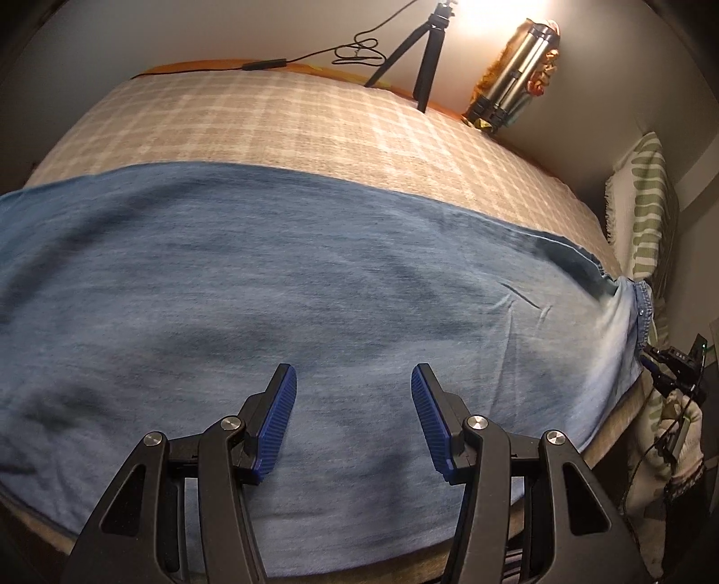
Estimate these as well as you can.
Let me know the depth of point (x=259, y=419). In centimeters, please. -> 7.7 cm
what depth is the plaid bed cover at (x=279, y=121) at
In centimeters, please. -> 22.4 cm
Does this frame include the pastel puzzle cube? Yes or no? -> no
